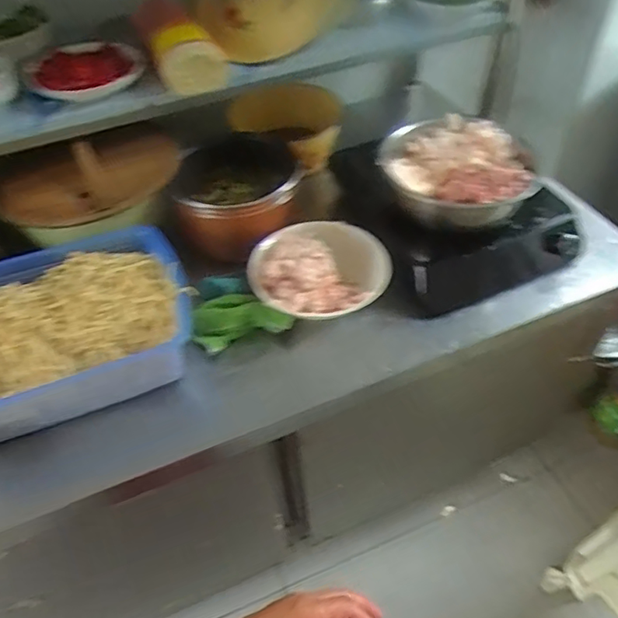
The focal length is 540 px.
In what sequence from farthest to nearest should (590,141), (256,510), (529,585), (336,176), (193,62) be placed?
(590,141)
(529,585)
(336,176)
(256,510)
(193,62)

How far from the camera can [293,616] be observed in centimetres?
46.1

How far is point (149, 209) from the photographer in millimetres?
930

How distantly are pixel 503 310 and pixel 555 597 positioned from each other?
867mm

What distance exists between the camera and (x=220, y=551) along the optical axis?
982mm

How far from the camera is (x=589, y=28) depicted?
143.3 centimetres

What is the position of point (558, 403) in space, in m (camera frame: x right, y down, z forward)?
(0.615, 0.234, 1.317)

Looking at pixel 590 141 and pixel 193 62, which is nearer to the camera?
pixel 193 62

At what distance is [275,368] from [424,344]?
24.1 cm

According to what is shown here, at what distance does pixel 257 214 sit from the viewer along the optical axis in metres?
0.939

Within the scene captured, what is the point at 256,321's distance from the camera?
0.869 metres

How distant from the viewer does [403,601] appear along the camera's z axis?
1402mm

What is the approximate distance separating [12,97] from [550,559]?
1.583 metres

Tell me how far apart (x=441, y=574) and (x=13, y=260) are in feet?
4.139

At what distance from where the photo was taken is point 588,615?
1.270m

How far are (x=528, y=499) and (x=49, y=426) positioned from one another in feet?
4.052

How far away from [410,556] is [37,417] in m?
1.077

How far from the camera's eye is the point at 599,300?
36.77 inches

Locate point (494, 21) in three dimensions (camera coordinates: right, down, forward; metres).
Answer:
(0.379, -0.589, 1.104)

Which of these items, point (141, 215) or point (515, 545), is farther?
point (515, 545)

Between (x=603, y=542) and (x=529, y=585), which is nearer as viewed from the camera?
(x=603, y=542)

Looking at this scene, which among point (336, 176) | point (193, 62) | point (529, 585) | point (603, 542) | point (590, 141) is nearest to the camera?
point (193, 62)

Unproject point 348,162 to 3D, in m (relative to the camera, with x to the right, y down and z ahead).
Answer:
(0.080, -0.295, 1.082)
